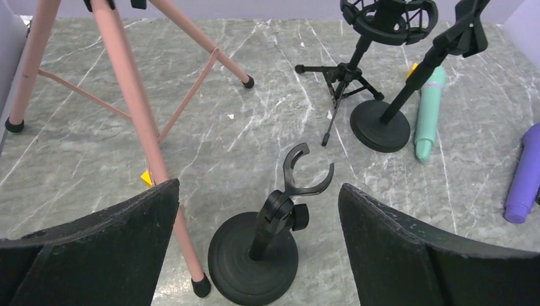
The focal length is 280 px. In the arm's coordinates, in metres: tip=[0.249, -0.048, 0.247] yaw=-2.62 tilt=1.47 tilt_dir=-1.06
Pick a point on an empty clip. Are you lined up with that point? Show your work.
Empty clip: at (267, 236)
Where the gripper would land if lowered vertically: (237, 267)
Offset right in the picture: about 0.024 m
Offset up in the picture: about 0.013 m
Picture right, in the arm's axes = (cos(yaw), sin(yaw)) = (cos(-2.62), sin(-2.62)) = (-0.867, -0.498)
Picture up, in the arm's axes = (-sin(yaw), cos(yaw)) = (0.498, -0.867)
Move = offset right * picture right + offset up * picture up = 0.024 * (-0.867, -0.498) + 0.013 * (0.498, -0.867) = (-0.014, -0.023) m
Target = tip + move = (0.249, -0.048) + (-0.014, -0.023) = (0.235, -0.071) m
Distance to move = sqrt((-0.014)^2 + (-0.023)^2) = 0.027 m
Lined up (within 0.02 m)? 0.027 >= 0.02, so no
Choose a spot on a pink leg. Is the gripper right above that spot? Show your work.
Pink leg: at (154, 153)
Where the gripper would land if lowered vertically: (237, 267)
Offset right in the picture: about -0.084 m
Offset up in the picture: about 0.062 m
Picture right, in the arm's axes = (cos(yaw), sin(yaw)) = (cos(-2.62), sin(-2.62)) = (-0.867, -0.498)
Picture up, in the arm's axes = (-sin(yaw), cos(yaw)) = (0.498, -0.867)
Move = offset right * picture right + offset up * picture up = -0.084 * (-0.867, -0.498) + 0.062 * (0.498, -0.867) = (0.104, -0.012) m
Target = tip + move = (0.249, -0.048) + (0.104, -0.012) = (0.353, -0.060) m
Distance to move = sqrt(0.104^2 + (-0.012)^2) = 0.105 m
Lined up (within 0.02 m)? 0.105 >= 0.02, so no
